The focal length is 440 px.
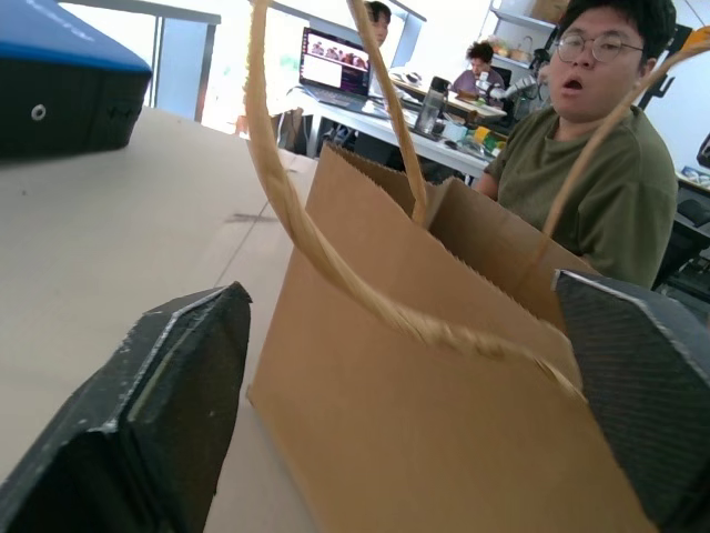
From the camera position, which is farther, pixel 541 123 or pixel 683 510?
pixel 541 123

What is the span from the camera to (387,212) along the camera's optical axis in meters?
0.158

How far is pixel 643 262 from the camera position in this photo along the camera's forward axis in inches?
29.63

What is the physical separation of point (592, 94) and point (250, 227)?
28.33 inches

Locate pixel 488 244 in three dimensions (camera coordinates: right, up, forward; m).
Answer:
(0.083, 0.014, 0.272)

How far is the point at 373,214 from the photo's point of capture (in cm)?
16.4

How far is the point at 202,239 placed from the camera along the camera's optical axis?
41.9 cm

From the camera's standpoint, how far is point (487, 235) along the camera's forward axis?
0.893ft

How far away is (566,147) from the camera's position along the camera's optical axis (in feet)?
2.860

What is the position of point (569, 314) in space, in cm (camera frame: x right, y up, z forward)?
(4.7, -1.0, 9.5)

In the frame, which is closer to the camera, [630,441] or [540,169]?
[630,441]

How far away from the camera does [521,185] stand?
93.5 centimetres

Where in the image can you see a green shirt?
[600,144]

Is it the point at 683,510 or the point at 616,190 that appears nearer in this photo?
the point at 683,510

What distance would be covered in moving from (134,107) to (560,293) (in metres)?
0.569

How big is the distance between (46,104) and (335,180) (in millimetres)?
408

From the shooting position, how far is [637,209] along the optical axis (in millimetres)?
745

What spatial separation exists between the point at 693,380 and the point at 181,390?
72 millimetres
